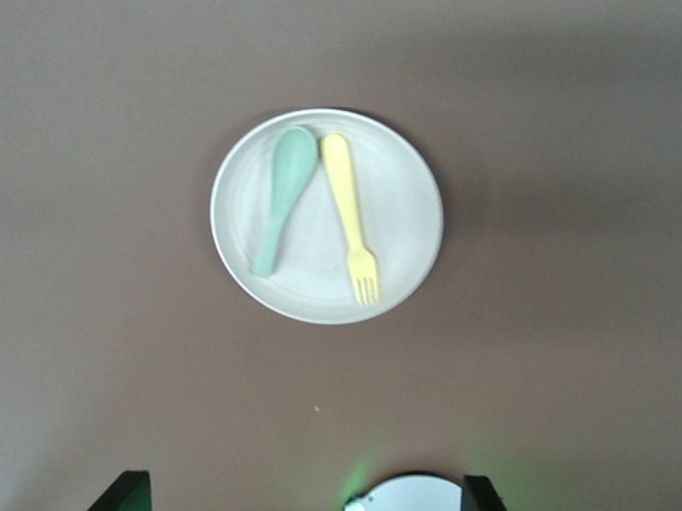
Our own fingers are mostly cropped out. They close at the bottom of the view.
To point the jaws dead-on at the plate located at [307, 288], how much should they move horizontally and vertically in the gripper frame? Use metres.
Left by 0.02 m, then up by 0.05 m

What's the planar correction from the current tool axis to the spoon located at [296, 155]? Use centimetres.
Left by 3 cm, then up by 16 cm

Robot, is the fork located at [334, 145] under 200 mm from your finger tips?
No

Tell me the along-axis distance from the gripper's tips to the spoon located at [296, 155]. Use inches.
Around 11 in

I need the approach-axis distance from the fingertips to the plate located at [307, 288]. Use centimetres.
Around 35 cm

